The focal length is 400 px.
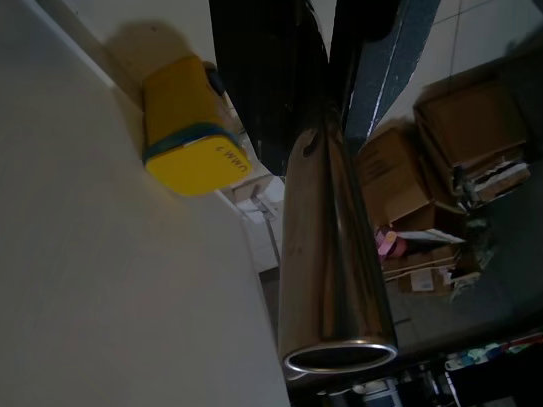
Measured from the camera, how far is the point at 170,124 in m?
0.943

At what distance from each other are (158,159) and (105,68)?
0.812ft

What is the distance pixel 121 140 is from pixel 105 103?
0.284ft

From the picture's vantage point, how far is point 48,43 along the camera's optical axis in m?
0.783

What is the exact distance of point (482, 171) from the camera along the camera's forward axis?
132.4 cm

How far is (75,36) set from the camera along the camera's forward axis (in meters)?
0.844

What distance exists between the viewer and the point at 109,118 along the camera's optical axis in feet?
2.902

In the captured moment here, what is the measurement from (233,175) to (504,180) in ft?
3.007

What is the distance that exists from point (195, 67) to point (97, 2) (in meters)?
0.253

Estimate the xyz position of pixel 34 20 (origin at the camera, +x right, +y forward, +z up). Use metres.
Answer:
(-0.455, 0.770, 0.351)

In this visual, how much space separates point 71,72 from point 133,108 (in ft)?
0.694

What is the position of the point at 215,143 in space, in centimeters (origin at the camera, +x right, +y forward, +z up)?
(-12.8, 91.8, 13.6)

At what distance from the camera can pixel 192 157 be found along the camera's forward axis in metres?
0.939

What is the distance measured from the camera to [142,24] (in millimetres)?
940

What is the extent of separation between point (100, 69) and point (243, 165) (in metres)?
0.393

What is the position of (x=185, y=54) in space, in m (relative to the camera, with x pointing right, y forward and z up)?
(-0.222, 1.038, 0.383)

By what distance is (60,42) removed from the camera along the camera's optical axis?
812 millimetres

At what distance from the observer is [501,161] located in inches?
51.36
